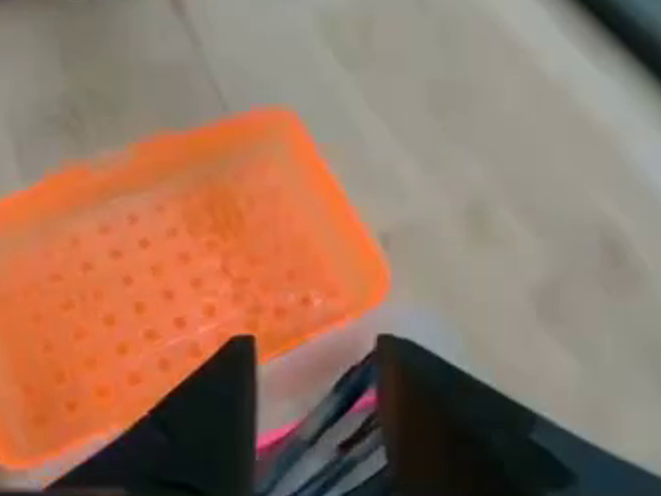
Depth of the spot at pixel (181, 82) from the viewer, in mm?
roughly 444 mm

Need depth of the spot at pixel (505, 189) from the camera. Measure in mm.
roughly 430 mm

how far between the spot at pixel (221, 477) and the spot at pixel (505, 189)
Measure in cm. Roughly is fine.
roughly 39 cm

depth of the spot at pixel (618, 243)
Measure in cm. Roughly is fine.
roughly 42 cm

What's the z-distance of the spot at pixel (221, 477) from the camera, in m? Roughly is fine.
roughly 0.06 m

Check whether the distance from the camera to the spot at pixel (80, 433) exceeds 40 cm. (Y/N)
N

